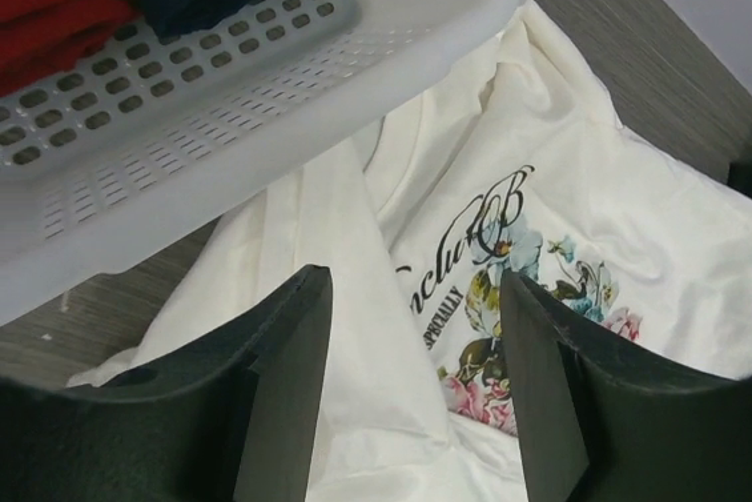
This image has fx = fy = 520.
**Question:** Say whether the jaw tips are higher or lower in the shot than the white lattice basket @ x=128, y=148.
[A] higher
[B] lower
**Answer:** [B]

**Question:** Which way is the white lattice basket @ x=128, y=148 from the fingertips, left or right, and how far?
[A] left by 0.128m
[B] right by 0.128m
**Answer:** [A]

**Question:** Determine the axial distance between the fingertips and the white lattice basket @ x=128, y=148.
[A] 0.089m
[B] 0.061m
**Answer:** [A]

